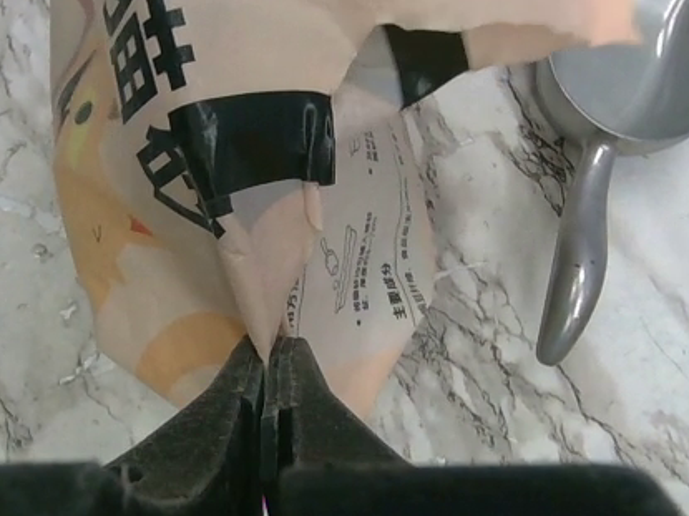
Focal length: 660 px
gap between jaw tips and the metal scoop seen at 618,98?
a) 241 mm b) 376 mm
a
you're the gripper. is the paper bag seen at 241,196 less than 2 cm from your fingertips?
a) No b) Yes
a
